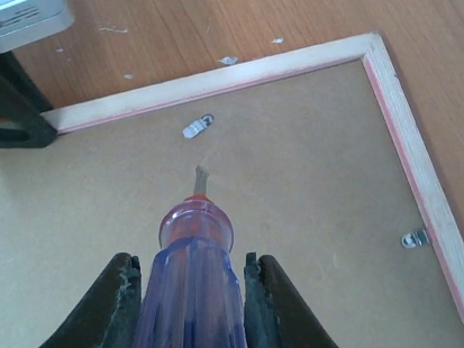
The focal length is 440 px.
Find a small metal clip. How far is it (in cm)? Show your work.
Location: (416, 239)
Opposite edges: (402, 244), (429, 235)
Apparent size = √((429 - 402)² + (244 - 235)²) = 28 px
Physical size ≈ 1.7 cm
Distance = focal length × physical size / apparent size = 440 × 1.7 / 28 = 26.7 cm
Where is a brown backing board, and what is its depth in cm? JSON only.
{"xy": [24, 226], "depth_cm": 28.1}
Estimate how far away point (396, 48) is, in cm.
30.5
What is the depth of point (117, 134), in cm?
28.9
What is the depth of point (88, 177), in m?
0.283
